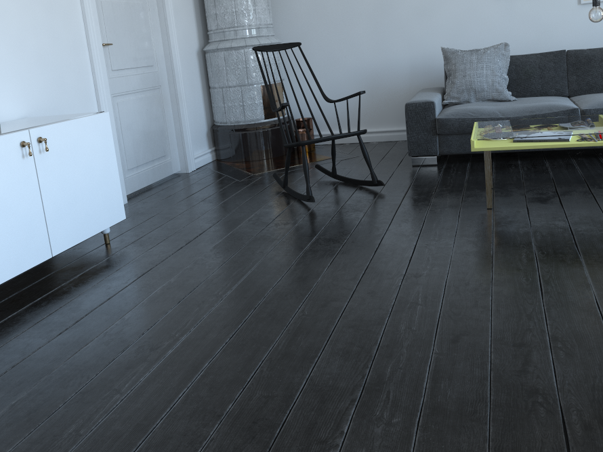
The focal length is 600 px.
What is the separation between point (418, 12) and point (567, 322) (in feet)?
12.6

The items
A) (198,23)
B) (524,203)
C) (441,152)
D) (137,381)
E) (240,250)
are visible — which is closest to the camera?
(137,381)

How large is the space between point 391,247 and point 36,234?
1.64 metres

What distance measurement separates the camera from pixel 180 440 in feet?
5.38

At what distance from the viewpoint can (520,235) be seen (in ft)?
9.18

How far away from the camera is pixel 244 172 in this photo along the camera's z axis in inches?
193

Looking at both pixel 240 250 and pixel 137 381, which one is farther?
pixel 240 250

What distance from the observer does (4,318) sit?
2.53m

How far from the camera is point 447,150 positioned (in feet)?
14.2

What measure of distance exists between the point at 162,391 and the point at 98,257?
1.47 meters

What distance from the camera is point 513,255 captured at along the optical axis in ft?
8.45

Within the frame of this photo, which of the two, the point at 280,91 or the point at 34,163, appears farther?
the point at 280,91

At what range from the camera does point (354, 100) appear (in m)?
5.57

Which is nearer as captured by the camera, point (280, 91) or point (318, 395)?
point (318, 395)

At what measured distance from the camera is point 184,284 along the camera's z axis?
105 inches

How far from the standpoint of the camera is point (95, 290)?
2.72 metres

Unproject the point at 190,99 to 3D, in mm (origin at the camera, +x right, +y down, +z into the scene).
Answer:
(-981, -1117, 5182)

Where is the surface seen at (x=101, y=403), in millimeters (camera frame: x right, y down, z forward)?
(-590, 519, 1843)

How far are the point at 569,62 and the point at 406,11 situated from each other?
1453 millimetres

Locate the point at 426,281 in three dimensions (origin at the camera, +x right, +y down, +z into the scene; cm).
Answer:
(50, 22, 243)

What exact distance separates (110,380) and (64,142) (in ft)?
4.62

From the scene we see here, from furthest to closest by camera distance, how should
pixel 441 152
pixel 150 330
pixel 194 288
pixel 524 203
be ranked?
pixel 441 152, pixel 524 203, pixel 194 288, pixel 150 330

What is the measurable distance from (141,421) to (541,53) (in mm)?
4198
